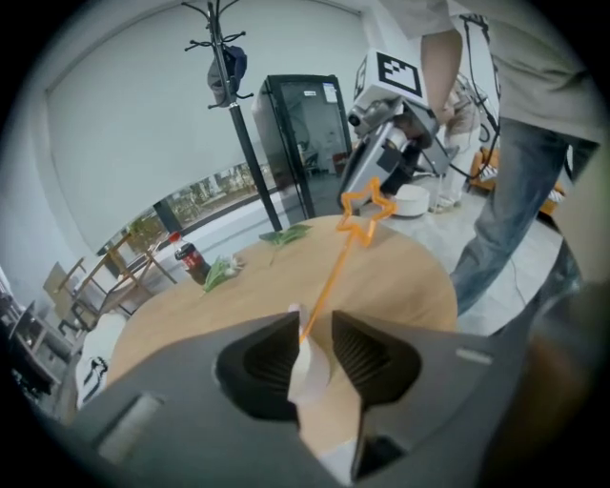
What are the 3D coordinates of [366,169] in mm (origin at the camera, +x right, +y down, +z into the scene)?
(60, -77, 139)

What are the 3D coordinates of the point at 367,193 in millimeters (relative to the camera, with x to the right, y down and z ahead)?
(65, -55, 154)

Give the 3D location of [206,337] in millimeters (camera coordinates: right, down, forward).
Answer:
(-58, 54, 61)

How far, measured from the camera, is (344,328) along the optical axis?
0.308 ft

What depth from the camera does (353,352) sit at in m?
0.081

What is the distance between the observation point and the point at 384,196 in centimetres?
18.6

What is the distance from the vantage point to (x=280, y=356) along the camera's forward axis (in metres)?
0.083

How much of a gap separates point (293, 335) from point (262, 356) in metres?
0.037

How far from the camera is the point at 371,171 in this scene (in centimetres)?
13.9

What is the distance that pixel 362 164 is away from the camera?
140mm

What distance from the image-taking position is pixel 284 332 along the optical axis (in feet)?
0.293

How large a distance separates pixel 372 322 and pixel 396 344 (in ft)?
0.103

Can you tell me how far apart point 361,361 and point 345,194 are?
15.4 cm

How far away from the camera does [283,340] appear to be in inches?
3.43

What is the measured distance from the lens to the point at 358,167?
146mm
